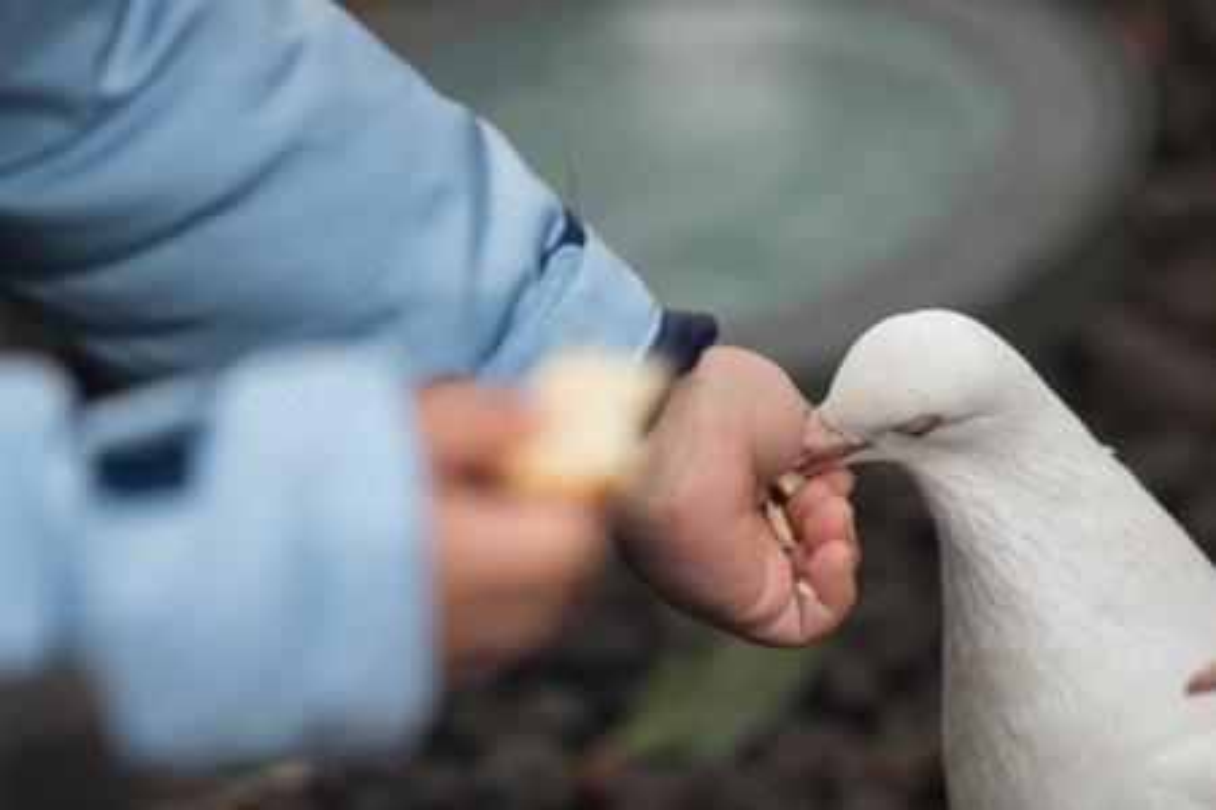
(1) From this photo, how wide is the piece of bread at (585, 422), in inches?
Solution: About 1.6 in across.
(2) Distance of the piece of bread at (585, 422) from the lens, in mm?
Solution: 859 mm from the camera.
